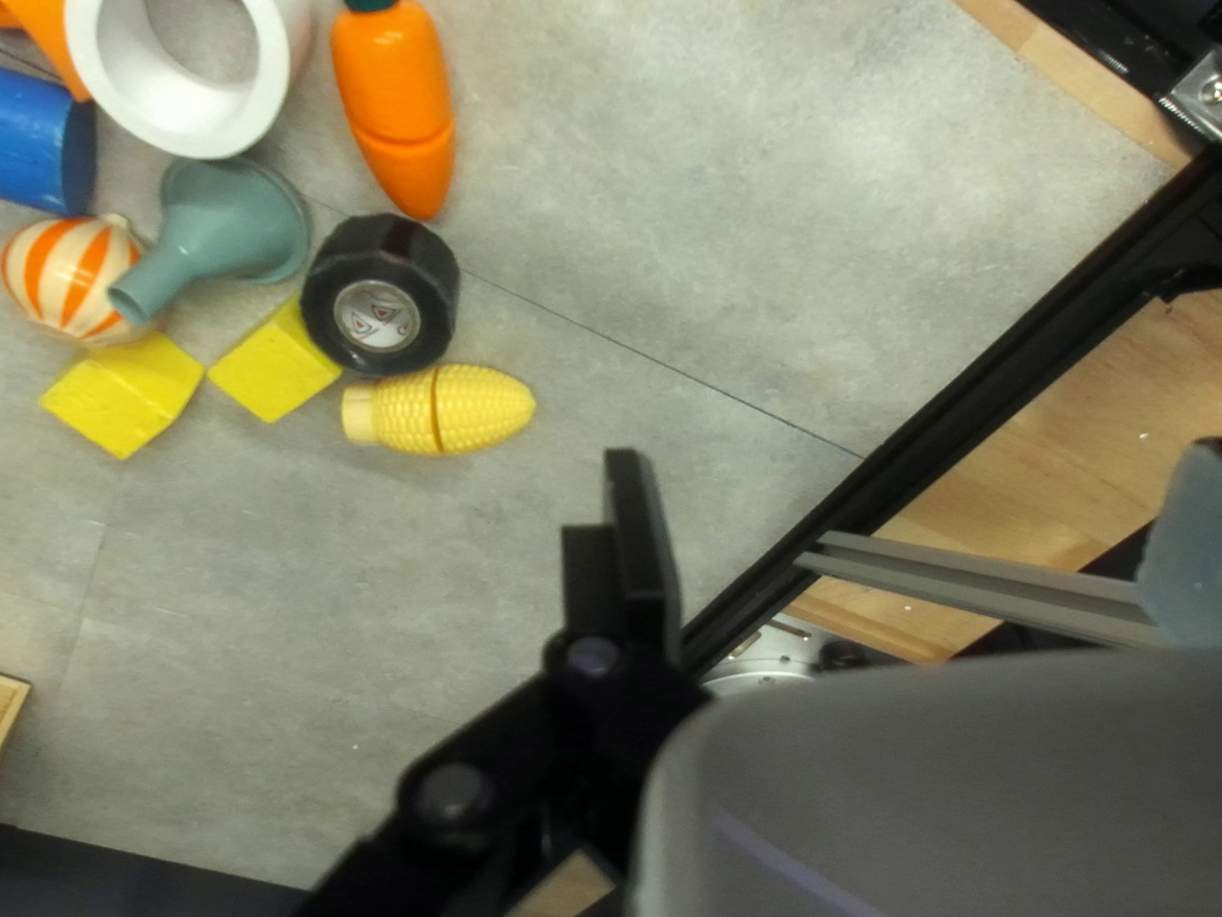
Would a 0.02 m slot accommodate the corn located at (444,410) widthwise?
no
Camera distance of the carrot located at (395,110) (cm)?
Close to 28.1 cm.
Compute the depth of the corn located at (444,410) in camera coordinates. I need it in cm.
Roughly 36.2 cm from the viewpoint.
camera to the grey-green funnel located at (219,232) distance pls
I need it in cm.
Somewhere near 32.0 cm.
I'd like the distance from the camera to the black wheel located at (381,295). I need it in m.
Maybe 0.329 m.
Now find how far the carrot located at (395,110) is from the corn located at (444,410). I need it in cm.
Just about 11.9 cm.
